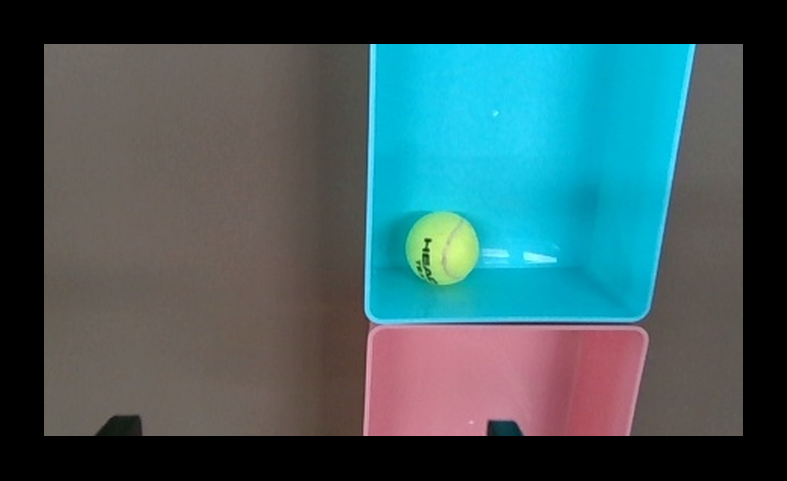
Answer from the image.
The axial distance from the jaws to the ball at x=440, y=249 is 365 millimeters.
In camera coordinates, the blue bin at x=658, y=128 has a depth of 466 millimeters.
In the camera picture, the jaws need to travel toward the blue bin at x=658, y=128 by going up.
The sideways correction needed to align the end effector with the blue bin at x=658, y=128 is 255 millimeters right.
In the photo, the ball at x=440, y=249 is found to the right of the gripper.
